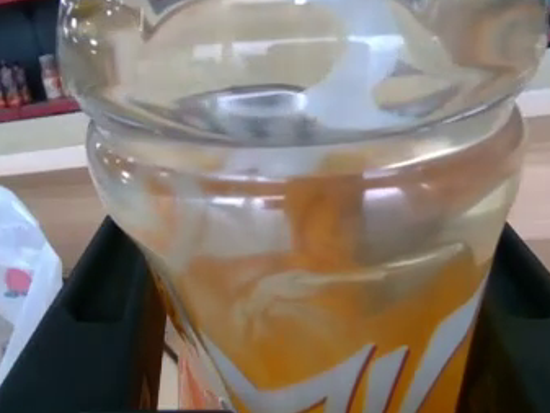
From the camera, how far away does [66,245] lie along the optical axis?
0.583 meters

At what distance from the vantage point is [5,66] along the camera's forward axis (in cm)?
163.6

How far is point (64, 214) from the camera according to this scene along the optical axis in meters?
0.557

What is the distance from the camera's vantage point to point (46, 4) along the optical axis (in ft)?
5.619

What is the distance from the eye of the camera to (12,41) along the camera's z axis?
5.817ft

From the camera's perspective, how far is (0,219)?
0.340m

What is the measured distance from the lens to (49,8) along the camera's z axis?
5.672 feet
